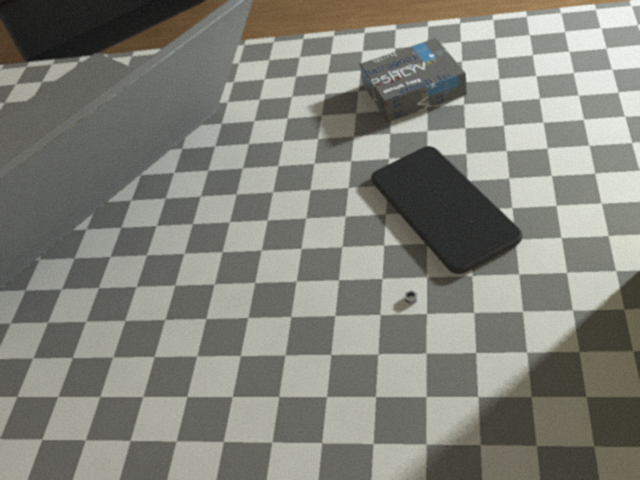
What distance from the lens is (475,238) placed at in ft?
1.995

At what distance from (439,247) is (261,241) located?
0.162 metres

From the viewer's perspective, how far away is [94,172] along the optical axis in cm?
64.4

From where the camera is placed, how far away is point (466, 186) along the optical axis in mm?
650

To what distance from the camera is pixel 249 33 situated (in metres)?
2.461

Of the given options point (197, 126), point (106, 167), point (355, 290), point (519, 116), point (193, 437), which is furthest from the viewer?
point (197, 126)

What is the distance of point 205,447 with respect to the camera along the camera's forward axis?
53.4cm

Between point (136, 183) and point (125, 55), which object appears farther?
point (125, 55)

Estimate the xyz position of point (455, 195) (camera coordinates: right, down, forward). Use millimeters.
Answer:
(120, -39, 645)

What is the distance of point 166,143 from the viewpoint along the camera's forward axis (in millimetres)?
750

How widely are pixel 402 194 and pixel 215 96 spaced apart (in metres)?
0.237

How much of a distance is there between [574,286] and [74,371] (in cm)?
41.0

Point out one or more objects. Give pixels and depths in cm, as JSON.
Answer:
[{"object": "phone", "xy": [446, 209], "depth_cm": 63.6}]

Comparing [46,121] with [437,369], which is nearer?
[437,369]

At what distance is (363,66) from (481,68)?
0.126 m

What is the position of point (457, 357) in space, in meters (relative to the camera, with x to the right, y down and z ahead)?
(0.103, 0.088, 0.546)

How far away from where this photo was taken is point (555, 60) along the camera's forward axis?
758 millimetres

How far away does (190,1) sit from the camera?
8.741 feet
